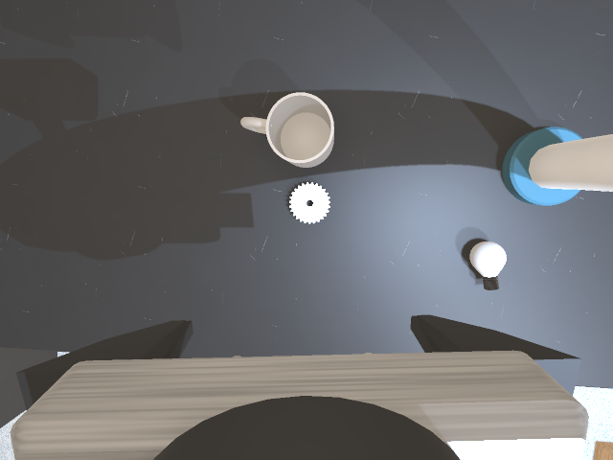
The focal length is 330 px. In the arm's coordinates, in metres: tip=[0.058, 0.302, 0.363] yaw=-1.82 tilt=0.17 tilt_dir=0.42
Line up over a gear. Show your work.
Gear: at (303, 206)
Spot straight below the gripper: (323, 231)
Offset right in the image ~ -0.026 m
Offset up in the image ~ 0.034 m
Image right, in the arm's axes = (cos(yaw), sin(yaw)) = (cos(-1.82), sin(-1.82)) = (-0.247, -0.969)
Image up, in the arm's axes = (-sin(yaw), cos(yaw)) = (0.969, -0.247)
Move = offset right * image right + offset up * image up = -0.026 * (-0.247, -0.969) + 0.034 * (0.969, -0.247) = (0.039, 0.017) m
New position = tip + move = (0.058, 0.302) + (0.039, 0.017) = (0.097, 0.319) m
Length of the move = sqrt(0.039**2 + 0.017**2) = 0.043 m
Already lined up (within 0.02 m)? 0.043 >= 0.02, so no
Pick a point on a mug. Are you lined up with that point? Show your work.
Mug: at (297, 128)
Spot straight below the gripper: (323, 231)
Offset right in the image ~ -0.033 m
Offset up in the image ~ 0.130 m
Image right, in the arm's axes = (cos(yaw), sin(yaw)) = (cos(-1.82), sin(-1.82)) = (-0.247, -0.969)
Image up, in the arm's axes = (-sin(yaw), cos(yaw)) = (0.969, -0.247)
Move = offset right * image right + offset up * image up = -0.033 * (-0.247, -0.969) + 0.130 * (0.969, -0.247) = (0.134, 0.000) m
New position = tip + move = (0.058, 0.302) + (0.134, 0.000) = (0.192, 0.302) m
Length of the move = sqrt(0.134**2 + 0.000**2) = 0.134 m
Lined up (within 0.02 m)? 0.134 >= 0.02, so no
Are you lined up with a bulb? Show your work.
Bulb: at (488, 263)
Spot straight below the gripper: (323, 231)
Offset right in the image ~ 0.193 m
Offset up in the image ~ -0.031 m
Image right, in the arm's axes = (cos(yaw), sin(yaw)) = (cos(-1.82), sin(-1.82)) = (-0.247, -0.969)
Image up, in the arm's axes = (-sin(yaw), cos(yaw)) = (0.969, -0.247)
Move = offset right * image right + offset up * image up = 0.193 * (-0.247, -0.969) + (-0.031) * (0.969, -0.247) = (-0.078, -0.179) m
New position = tip + move = (0.058, 0.302) + (-0.078, -0.179) = (-0.020, 0.123) m
Length of the move = sqrt((-0.078)**2 + (-0.179)**2) = 0.195 m
Lined up (within 0.02 m)? 0.195 >= 0.02, so no
